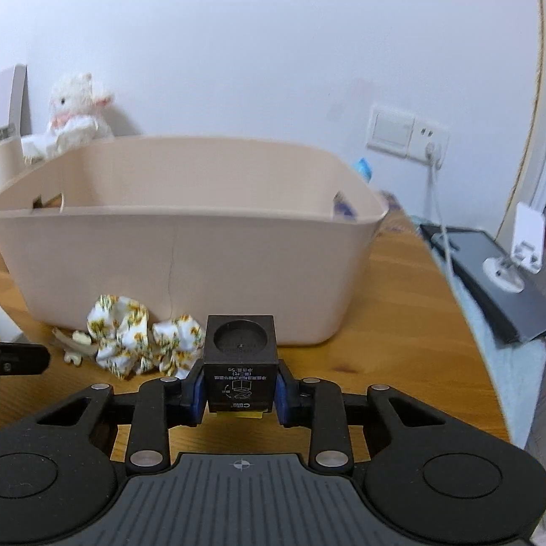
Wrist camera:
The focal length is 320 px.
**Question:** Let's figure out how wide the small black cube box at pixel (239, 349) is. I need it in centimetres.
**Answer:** 2.8

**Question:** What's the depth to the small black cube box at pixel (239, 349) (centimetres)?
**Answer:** 12.5

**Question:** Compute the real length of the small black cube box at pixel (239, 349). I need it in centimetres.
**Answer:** 4.0

